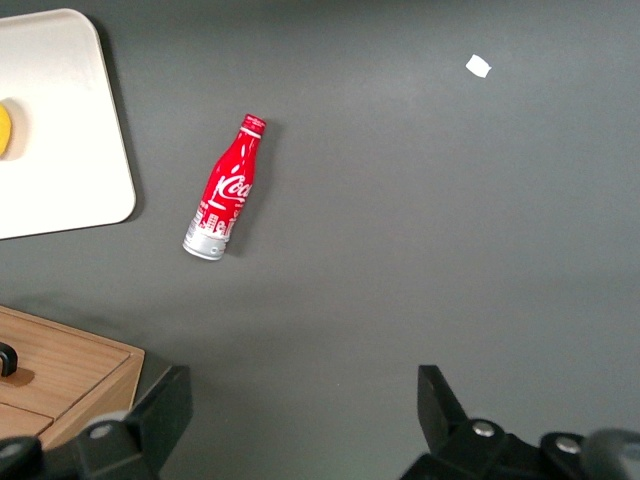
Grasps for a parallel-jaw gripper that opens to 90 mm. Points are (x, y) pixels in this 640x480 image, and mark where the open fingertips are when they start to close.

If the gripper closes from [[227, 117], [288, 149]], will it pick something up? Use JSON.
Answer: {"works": false, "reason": "off_balance"}

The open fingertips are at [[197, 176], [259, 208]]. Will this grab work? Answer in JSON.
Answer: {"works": true}

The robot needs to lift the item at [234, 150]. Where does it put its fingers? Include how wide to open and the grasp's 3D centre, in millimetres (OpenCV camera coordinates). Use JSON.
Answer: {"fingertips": [[205, 175], [255, 198]], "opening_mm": 70, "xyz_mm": [-120, -68, 493]}

